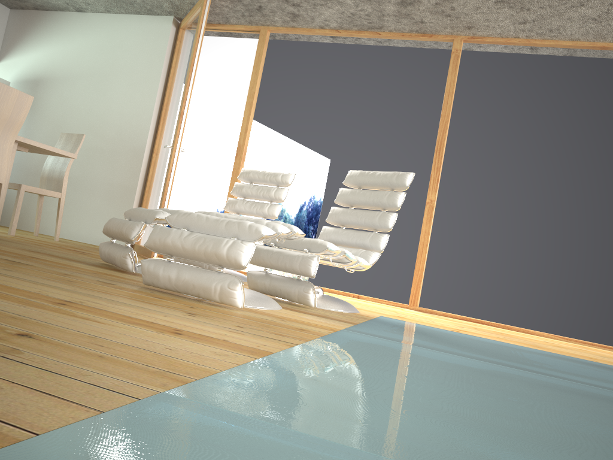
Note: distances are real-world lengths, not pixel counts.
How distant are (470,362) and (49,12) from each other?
5.96 m

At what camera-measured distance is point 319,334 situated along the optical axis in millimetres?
2041

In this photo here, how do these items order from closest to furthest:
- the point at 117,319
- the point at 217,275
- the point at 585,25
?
the point at 117,319 → the point at 217,275 → the point at 585,25

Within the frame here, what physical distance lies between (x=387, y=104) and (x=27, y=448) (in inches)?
178

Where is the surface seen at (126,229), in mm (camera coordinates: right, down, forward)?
(-1037, 90, 3050)

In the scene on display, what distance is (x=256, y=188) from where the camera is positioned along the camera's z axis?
4604 mm

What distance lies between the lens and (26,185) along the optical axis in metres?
4.50

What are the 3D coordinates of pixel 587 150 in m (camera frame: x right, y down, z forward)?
(2.28, -0.52, 4.30)

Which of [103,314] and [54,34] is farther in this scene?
[54,34]

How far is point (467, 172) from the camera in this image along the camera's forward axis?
4554 millimetres

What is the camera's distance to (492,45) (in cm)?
463

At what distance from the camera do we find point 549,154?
14.4 feet

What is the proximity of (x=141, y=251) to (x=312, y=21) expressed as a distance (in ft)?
8.78

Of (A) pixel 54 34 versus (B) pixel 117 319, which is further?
(A) pixel 54 34

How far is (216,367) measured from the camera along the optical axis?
3.97 ft

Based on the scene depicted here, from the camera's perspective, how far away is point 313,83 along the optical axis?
5075 millimetres

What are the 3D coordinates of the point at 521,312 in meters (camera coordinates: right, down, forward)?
(1.74, 0.79, 4.29)

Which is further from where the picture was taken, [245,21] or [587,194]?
[245,21]

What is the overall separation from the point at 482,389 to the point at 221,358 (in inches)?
30.6

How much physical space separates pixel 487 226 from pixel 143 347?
3.72 metres

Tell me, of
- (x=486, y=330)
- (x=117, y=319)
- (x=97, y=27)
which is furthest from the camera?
(x=97, y=27)

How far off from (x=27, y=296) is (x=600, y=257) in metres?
4.06

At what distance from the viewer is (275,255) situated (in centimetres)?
309
